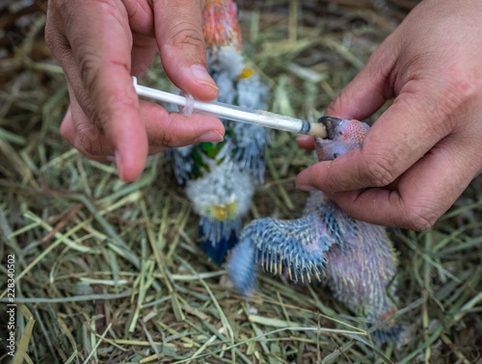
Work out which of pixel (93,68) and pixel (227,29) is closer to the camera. Looking at pixel (93,68) and pixel (227,29), what sits nearer the lens is pixel (93,68).
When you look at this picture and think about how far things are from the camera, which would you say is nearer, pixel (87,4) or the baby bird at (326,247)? Between pixel (87,4) and the baby bird at (326,247), the one that comes first in depth is pixel (87,4).
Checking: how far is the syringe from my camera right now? Looking through the camera, the syringe is about 12.3 inches away.
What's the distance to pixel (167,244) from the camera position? The distance from the camera to pixel (167,244) is 16.4 inches.
